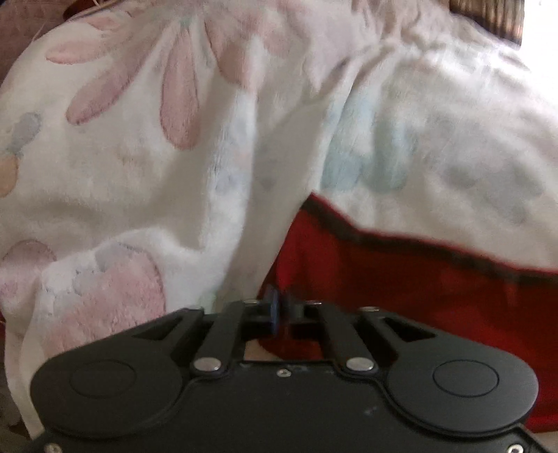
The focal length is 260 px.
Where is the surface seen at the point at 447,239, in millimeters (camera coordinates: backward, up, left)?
(-196, -12, -149)

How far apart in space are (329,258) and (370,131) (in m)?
0.159

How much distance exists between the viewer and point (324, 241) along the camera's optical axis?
0.198m

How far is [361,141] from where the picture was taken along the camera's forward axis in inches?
9.82

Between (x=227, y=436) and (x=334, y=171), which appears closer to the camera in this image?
(x=227, y=436)

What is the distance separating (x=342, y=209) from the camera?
0.213 metres

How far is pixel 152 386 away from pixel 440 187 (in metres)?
0.276

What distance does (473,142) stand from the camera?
259 mm

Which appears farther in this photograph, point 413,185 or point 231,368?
point 413,185

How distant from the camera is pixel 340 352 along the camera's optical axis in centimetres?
6.5

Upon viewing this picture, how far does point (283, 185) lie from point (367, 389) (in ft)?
0.586

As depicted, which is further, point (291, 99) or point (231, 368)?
point (291, 99)

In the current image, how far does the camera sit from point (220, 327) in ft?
0.261

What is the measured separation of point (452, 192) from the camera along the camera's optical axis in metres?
0.222

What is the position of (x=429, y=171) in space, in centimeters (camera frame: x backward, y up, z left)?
(-24.0, 5.7, -15.9)

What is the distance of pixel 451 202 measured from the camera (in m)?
0.216

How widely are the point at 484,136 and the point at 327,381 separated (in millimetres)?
381

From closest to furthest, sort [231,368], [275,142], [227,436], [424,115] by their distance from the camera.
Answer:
[227,436]
[231,368]
[275,142]
[424,115]

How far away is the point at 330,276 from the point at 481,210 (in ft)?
0.582

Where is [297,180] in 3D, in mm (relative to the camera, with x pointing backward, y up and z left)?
(-216, 38, -15)

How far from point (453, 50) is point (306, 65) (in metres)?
0.606

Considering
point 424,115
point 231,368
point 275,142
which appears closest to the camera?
point 231,368

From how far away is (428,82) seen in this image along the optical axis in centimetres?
34.4
